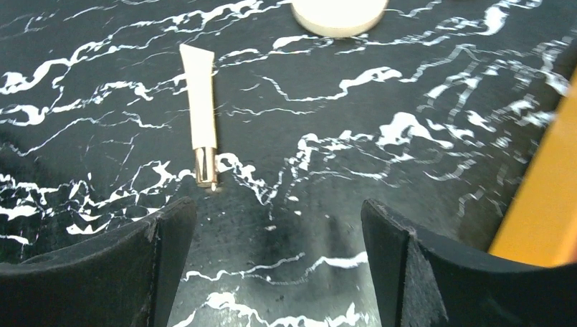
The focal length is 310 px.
**Question:** distance camera the tube at (202, 107)
Tell me briefly.
**Answer:** Somewhere near 257 mm.

**Question:** If you measured from the camera, would the surface at (203, 110) or the surface at (109, 297) be closer? Answer in a sentence.
**Answer:** The surface at (109, 297) is closer to the camera.

**Question:** How far from the camera would you say the surface at (523, 257) is? Tell me briefly.
**Answer:** 181 mm, roughly.

**Question:** What's the camera's distance to the surface at (92, 213)? Tell me briefly.
**Answer:** 253 mm, roughly.

